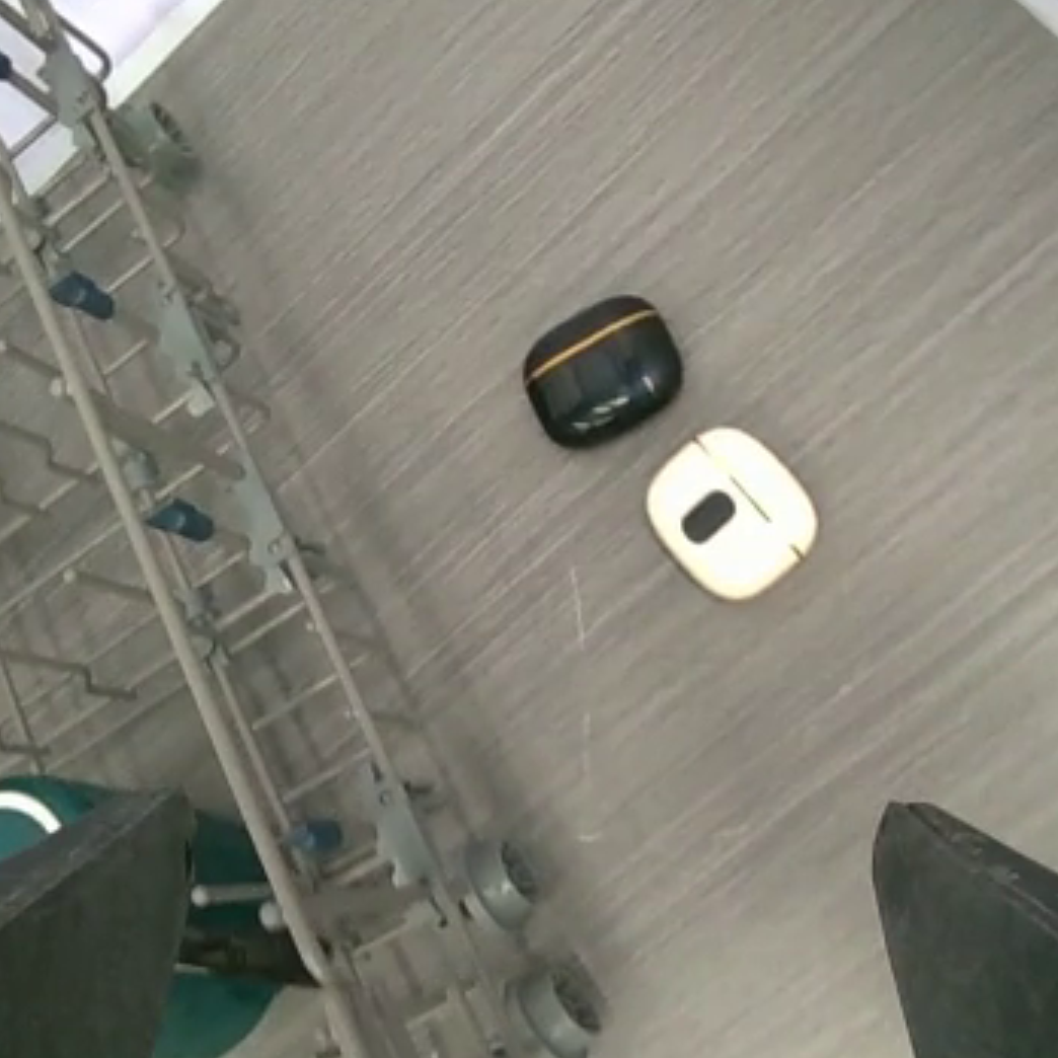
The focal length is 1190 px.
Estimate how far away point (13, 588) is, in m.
0.49
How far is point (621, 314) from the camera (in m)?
0.40
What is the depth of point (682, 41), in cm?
42.1
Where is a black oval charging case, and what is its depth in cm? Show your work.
Pixel: (606, 369)
Opposite edges: (533, 413), (668, 332)
Size in pixels = √((668 - 533)² + (413 - 332)²) = 157 px
Real size ≈ 5.3 cm
Distance from the camera = focal length × real size / size in pixels = 1190 × 5.3 / 157 = 40.2 cm
